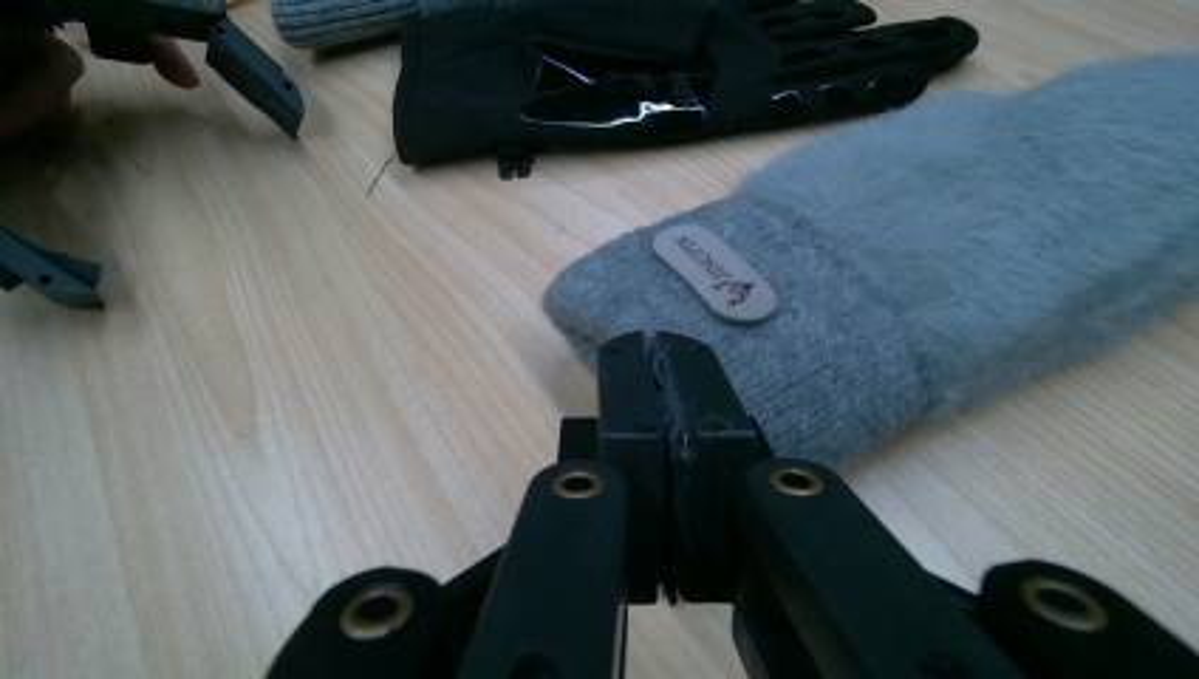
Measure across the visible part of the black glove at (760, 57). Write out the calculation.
Actual span ≈ 21.5 cm
Endpoints: (397, 103), (975, 31)
Span in the image = √((975 - 397)² + (103 - 31)²) = 582 px
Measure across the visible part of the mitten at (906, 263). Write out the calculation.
Actual span ≈ 8.1 cm
Endpoints: (848, 129), (966, 402)
Span in the image = √((966 - 848)² + (402 - 129)²) = 297 px
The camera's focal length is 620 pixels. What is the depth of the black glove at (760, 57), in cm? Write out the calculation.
Distance from the camera = focal length × actual span / span in the image = 620 × 21.5 / 582 = 22.9 cm
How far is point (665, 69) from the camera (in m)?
0.235
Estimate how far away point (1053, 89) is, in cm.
17.4
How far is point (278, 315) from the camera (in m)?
0.195
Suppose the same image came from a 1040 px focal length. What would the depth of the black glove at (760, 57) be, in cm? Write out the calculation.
Distance from the camera = focal length × actual span / span in the image = 1040 × 21.5 / 582 = 38.4 cm
